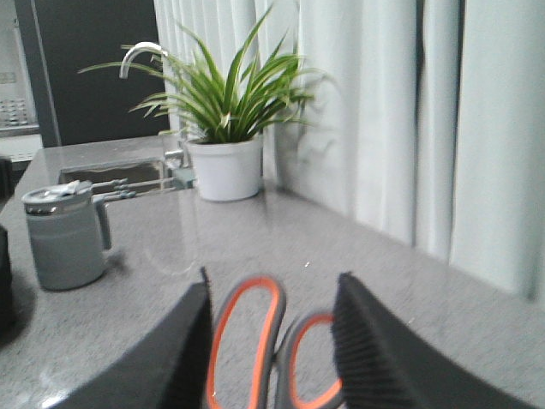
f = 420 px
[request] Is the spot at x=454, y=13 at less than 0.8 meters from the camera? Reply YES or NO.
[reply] YES
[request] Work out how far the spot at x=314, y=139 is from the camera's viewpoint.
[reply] 0.886 meters
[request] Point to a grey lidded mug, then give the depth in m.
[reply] x=62, y=239, 0.563 meters
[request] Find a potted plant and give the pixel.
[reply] x=225, y=165
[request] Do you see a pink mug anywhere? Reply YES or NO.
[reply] NO
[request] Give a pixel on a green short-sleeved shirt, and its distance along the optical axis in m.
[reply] green short-sleeved shirt not visible
